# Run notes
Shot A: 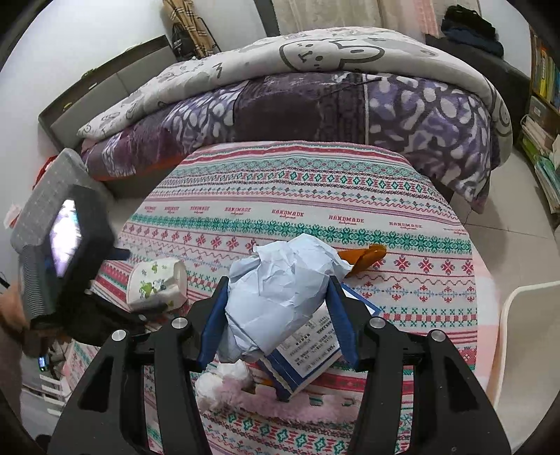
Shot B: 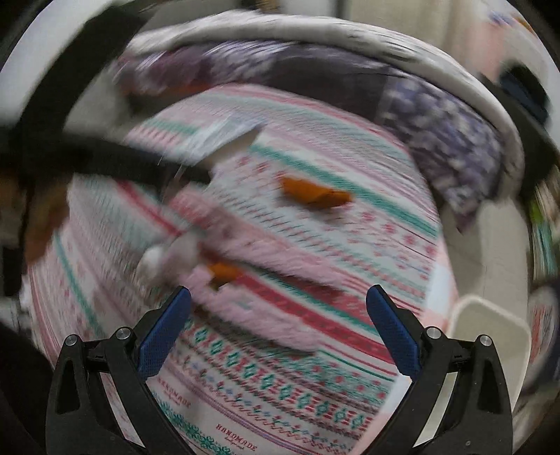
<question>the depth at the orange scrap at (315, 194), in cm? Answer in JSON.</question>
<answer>{"value_cm": 22.3}</answer>
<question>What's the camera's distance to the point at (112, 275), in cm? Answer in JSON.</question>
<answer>{"value_cm": 20.3}</answer>
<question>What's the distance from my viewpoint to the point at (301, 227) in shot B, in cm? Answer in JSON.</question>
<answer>{"value_cm": 22.6}</answer>
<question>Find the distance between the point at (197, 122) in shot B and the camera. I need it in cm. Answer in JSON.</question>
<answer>{"value_cm": 34.1}</answer>
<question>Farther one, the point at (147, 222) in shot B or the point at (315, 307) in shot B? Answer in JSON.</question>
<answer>{"value": "point at (147, 222) in shot B"}</answer>
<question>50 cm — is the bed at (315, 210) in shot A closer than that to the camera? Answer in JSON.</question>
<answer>{"value": true}</answer>
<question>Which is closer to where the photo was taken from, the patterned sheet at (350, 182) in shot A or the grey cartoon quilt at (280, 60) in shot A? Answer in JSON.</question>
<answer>{"value": "patterned sheet"}</answer>
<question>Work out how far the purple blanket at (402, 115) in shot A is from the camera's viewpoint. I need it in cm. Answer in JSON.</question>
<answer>{"value_cm": 28.3}</answer>
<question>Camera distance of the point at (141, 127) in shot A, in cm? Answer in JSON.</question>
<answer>{"value_cm": 57.5}</answer>
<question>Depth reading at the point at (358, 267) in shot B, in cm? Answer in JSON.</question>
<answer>{"value_cm": 19.9}</answer>
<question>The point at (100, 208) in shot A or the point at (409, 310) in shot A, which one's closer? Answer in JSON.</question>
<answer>{"value": "point at (100, 208) in shot A"}</answer>
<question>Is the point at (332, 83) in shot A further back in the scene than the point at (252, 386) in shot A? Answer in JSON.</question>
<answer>{"value": true}</answer>
